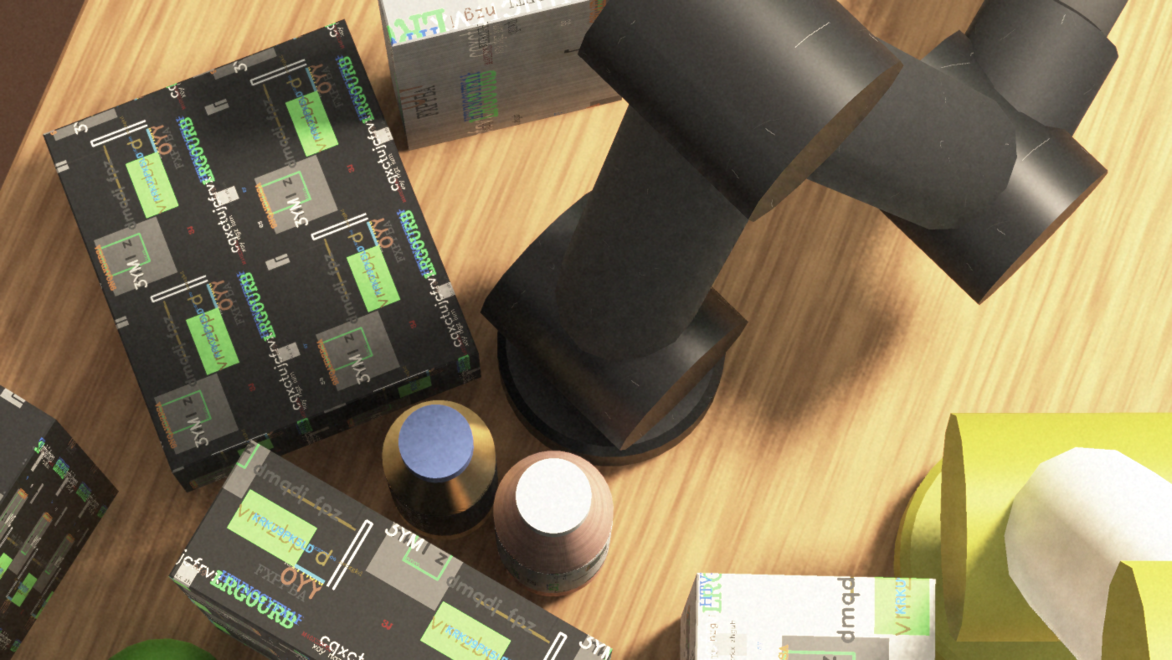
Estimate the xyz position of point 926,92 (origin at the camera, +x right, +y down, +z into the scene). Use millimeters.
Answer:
(125, -87, 1275)

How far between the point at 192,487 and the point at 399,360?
0.116 m

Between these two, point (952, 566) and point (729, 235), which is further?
point (952, 566)

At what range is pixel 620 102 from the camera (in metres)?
1.557

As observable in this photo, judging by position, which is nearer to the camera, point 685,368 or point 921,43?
point 685,368

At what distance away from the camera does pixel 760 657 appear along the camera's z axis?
53.01 inches

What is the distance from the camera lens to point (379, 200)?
1.484 meters

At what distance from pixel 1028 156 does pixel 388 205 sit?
285 mm

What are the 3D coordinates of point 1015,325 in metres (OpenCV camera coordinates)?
(0.191, -0.002, 1.540)

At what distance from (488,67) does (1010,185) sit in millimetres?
229

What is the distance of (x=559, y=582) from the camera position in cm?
146.3

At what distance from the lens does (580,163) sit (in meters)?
1.552

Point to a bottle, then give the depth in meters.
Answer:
(552,523), 1.378 meters

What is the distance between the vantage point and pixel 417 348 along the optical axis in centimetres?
147.2

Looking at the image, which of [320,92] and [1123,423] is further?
[320,92]

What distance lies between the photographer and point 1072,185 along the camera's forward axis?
1366mm

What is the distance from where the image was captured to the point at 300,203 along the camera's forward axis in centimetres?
148.3

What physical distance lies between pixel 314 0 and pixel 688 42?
1.449 feet
